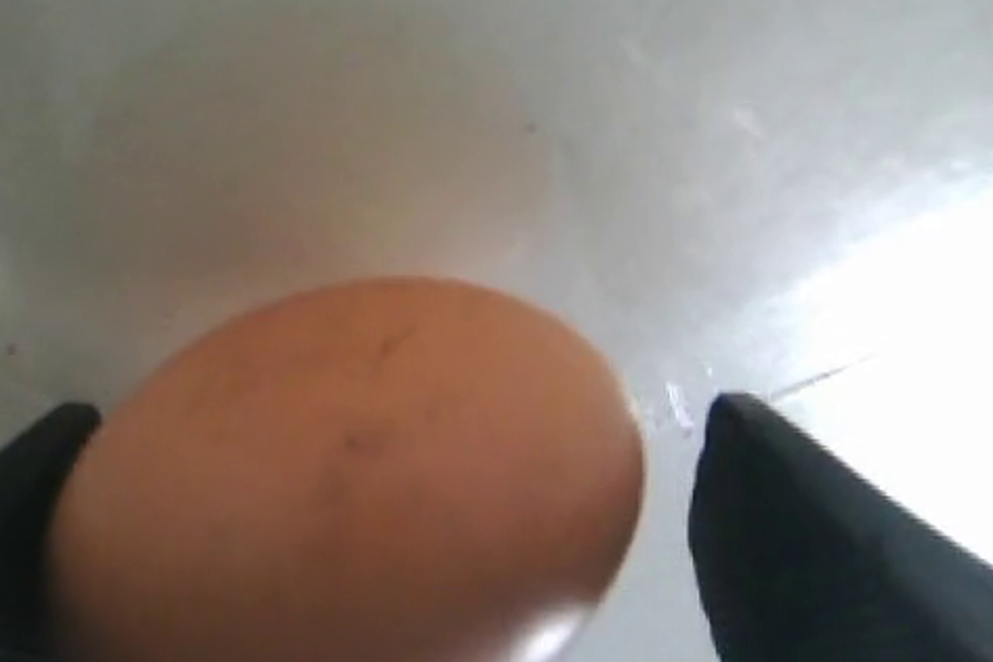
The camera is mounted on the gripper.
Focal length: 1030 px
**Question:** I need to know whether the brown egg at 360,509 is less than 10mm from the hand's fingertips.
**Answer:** no

